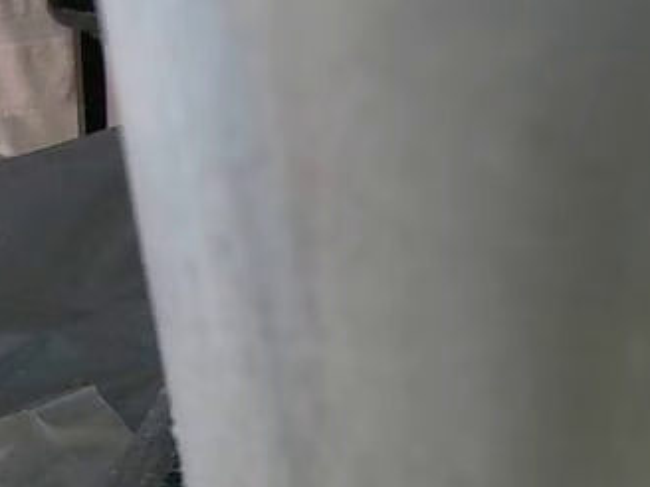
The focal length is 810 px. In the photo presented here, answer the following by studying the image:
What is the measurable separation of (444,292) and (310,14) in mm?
18

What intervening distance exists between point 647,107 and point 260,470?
3.5 centimetres

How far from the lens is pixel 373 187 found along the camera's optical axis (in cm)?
4.6

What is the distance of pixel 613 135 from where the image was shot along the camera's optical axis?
0.043 m

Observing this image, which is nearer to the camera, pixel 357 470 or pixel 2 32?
pixel 357 470

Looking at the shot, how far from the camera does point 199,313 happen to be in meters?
0.055

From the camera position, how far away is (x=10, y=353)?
26.5 centimetres

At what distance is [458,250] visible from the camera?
4.7cm

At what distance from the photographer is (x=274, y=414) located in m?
0.055

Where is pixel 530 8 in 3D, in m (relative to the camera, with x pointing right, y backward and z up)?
(0.011, -0.041, 0.012)

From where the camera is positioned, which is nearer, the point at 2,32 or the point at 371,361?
the point at 371,361

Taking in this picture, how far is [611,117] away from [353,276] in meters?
0.017

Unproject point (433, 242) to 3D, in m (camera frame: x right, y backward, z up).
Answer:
(0.006, -0.047, 0.000)

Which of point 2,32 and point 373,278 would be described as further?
point 2,32

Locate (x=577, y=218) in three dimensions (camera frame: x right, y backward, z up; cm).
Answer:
(1.4, -4.5, 0.1)

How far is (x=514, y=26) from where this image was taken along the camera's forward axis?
0.136ft

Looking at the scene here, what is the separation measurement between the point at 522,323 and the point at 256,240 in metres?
0.017

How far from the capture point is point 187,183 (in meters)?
0.051

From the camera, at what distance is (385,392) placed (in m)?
0.051
